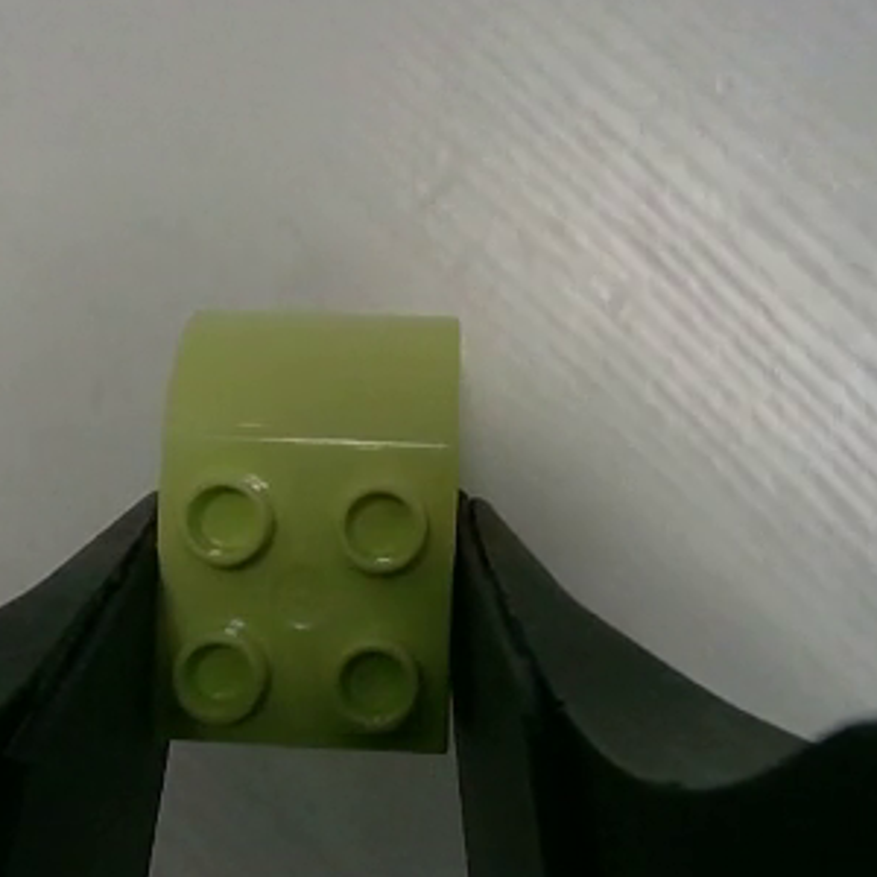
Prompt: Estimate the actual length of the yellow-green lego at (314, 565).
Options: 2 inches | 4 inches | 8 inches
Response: 2 inches

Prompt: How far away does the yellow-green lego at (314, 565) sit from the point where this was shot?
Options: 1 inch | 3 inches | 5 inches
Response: 5 inches

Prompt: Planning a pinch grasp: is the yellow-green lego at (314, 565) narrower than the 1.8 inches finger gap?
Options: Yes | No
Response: Yes

